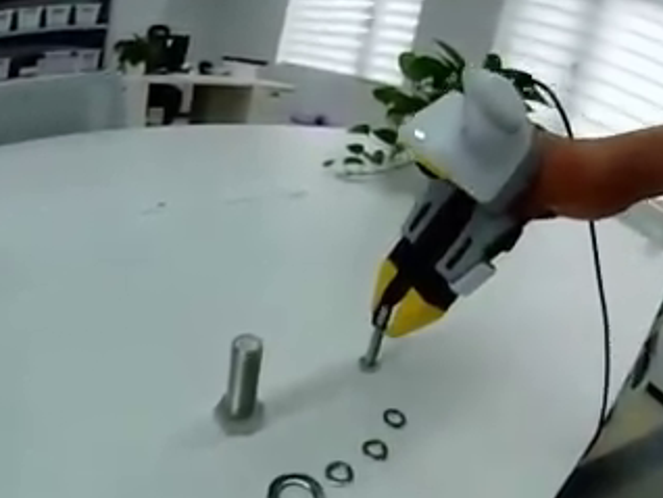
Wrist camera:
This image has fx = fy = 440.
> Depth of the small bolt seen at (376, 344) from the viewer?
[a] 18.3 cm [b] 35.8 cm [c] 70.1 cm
b
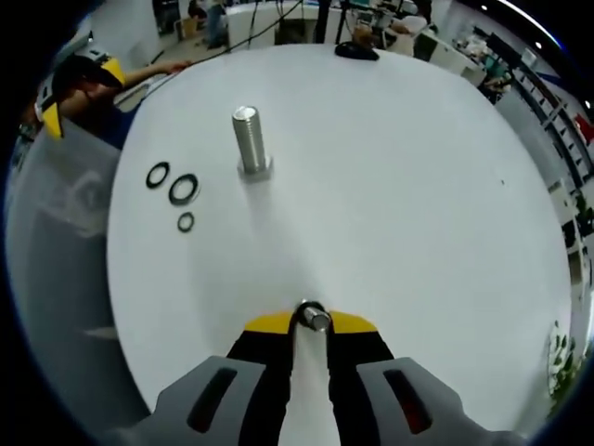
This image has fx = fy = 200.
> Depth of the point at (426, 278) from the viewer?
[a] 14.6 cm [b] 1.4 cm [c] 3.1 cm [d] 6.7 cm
a
